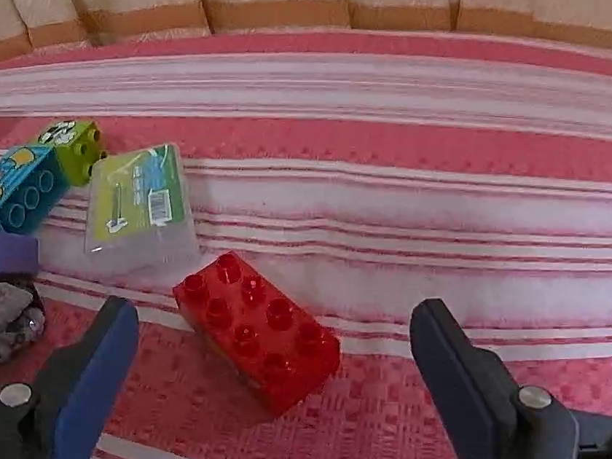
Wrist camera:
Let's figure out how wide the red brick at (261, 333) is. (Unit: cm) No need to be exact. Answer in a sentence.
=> The estimated width of the red brick at (261, 333) is 3 cm.
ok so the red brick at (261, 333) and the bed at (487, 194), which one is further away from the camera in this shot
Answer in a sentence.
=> Comparing how far the red brick at (261, 333) and the bed at (487, 194) are from the camera, the farther is the bed.
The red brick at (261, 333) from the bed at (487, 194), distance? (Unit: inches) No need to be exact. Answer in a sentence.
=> As the crow flies, the red brick at (261, 333) to the bed at (487, 194) is 6 in.
